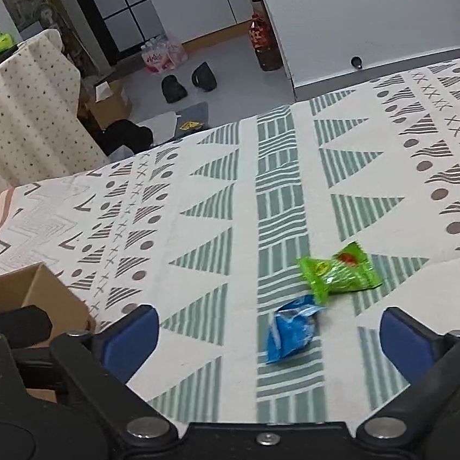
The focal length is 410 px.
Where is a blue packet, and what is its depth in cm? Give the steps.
Position in the image: (293, 326)
Endpoints: (273, 322), (312, 337)
Size in the image = √((312 − 273)² + (337 − 322)²) = 42 px
Real size ≈ 3.2 cm
Distance = focal length × real size ÷ size in the image = 410 × 3.2 ÷ 42 = 31.2 cm
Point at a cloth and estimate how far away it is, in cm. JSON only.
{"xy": [13, 129], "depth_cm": 79.9}
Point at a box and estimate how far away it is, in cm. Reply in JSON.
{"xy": [32, 285], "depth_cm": 31.9}
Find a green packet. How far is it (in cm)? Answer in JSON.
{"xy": [351, 271], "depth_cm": 32.7}
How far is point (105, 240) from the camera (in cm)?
52.3
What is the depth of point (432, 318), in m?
0.286
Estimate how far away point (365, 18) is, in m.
1.364
